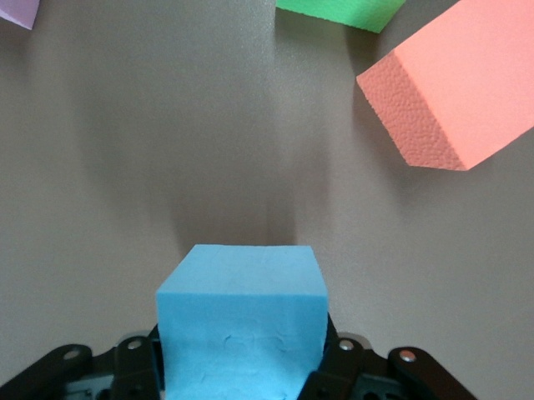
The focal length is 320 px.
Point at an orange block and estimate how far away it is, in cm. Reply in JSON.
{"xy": [451, 93], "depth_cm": 13.0}
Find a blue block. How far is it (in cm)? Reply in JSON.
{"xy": [244, 308], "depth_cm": 10.5}
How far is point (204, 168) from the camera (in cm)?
19.3
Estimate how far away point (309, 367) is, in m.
0.108
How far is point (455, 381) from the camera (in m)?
0.086
